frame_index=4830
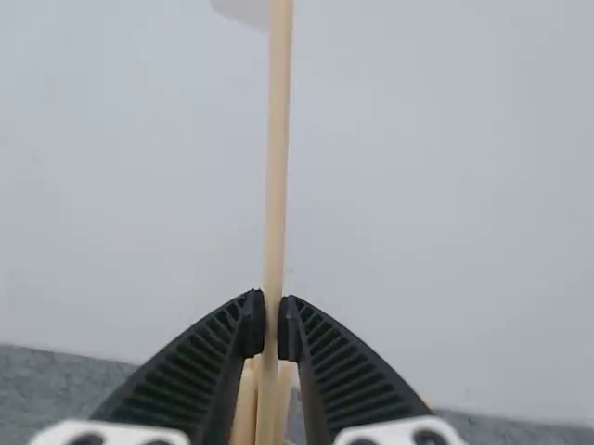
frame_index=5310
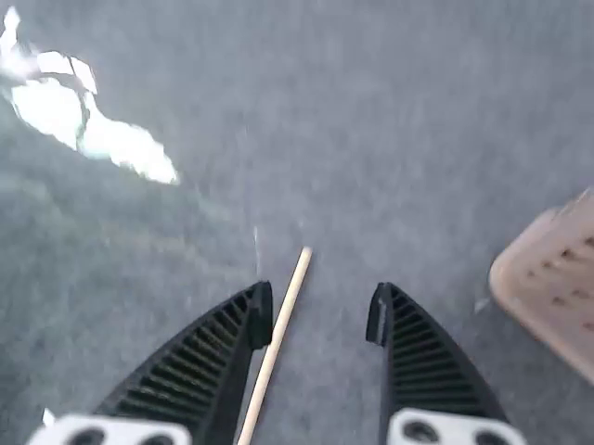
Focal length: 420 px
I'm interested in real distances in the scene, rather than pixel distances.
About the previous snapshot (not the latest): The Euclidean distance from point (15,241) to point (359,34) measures 326 millimetres.
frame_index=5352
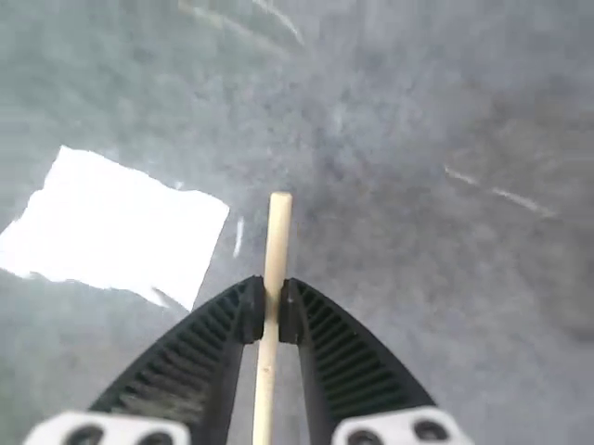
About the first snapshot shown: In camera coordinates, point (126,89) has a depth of 322 millimetres.
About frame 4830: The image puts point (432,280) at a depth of 399 millimetres.
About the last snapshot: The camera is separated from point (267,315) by 133 millimetres.
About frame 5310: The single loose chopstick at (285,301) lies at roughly 216 millimetres from the camera.
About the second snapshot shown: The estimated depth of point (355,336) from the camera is 212 millimetres.
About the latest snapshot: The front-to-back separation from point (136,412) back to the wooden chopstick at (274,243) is 48 millimetres.
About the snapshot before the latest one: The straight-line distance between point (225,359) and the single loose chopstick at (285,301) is 120 millimetres.
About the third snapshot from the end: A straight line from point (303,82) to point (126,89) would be 136 millimetres long.
